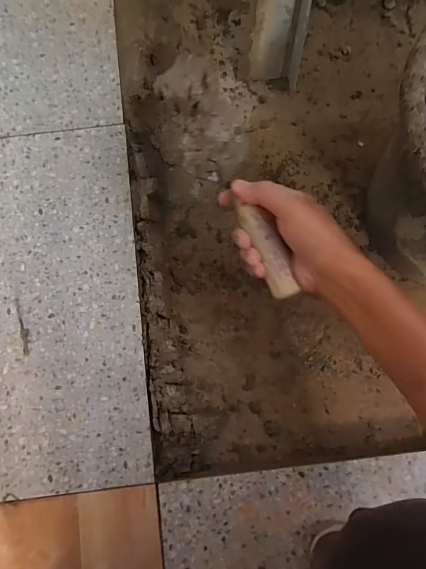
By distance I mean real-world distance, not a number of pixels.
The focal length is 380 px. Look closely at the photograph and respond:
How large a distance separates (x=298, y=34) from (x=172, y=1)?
24.1cm

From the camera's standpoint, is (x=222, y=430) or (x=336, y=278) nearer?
(x=336, y=278)

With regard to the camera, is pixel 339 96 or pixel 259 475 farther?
pixel 339 96

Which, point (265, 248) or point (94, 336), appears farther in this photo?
point (94, 336)

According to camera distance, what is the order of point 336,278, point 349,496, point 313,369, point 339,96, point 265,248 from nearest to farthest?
point 336,278, point 265,248, point 349,496, point 313,369, point 339,96

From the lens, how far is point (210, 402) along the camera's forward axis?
0.534 m

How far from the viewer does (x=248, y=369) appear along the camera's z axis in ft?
1.787

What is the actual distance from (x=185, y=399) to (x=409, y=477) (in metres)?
0.296

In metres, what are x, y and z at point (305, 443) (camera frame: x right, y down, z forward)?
(0.126, 0.217, 0.522)

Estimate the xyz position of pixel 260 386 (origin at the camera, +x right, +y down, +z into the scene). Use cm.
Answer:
(6.7, 14.3, 53.8)

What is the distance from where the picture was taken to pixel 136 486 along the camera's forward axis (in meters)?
0.479

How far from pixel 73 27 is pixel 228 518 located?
0.744 m

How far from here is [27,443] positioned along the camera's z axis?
1.599 feet

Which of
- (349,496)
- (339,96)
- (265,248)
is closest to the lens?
(265,248)

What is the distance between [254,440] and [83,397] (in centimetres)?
23.7

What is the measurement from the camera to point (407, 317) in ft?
1.103

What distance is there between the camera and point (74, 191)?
0.552m

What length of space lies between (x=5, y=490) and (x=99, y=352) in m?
0.202

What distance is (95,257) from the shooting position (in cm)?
53.2

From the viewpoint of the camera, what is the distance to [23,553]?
46.6 cm

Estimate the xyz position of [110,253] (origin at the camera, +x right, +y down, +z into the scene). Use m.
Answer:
(-0.143, -0.043, 0.533)

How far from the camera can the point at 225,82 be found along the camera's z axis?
2.050 ft

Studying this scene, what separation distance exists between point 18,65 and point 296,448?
70.1 centimetres
